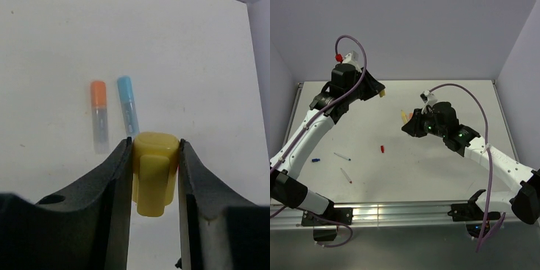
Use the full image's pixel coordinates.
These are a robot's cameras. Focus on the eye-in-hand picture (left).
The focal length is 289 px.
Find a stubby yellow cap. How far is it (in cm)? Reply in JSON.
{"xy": [154, 180], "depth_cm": 14.4}
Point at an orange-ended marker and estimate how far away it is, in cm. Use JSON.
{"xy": [98, 114], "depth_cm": 47.0}
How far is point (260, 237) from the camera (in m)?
0.031
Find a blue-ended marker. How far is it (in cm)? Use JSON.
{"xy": [128, 105], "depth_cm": 50.6}
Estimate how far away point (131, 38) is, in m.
0.547
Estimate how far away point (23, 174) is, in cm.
40.1
